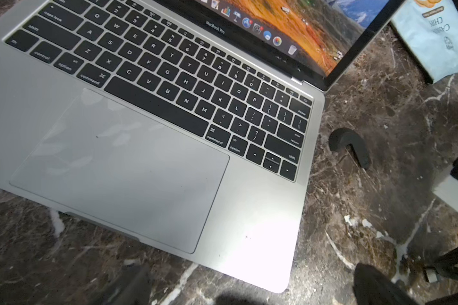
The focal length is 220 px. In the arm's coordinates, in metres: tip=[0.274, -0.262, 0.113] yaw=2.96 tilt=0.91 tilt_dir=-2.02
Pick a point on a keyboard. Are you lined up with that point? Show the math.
Keyboard: at (93, 33)
Spot straight below the gripper: (216, 262)
Offset right in the image ≈ -0.126 m
Offset up in the image ≈ 0.184 m
Image right, in the arm's axes = (cos(yaw), sin(yaw)) = (cos(2.96), sin(2.96)) = (-0.984, 0.181)
Image up, in the arm's axes = (-sin(yaw), cos(yaw)) = (-0.181, -0.984)
Move = offset right · image right + offset up · image up = -0.126 · (-0.984, 0.181) + 0.184 · (-0.181, -0.984) = (0.091, -0.204) m
Target = tip + move = (0.274, -0.262) + (0.091, -0.204) = (0.365, -0.466) m
Length of the move = √(0.091² + (-0.204)²) = 0.223 m
Lined up (within 0.02 m)? 0.223 ≥ 0.02, so no
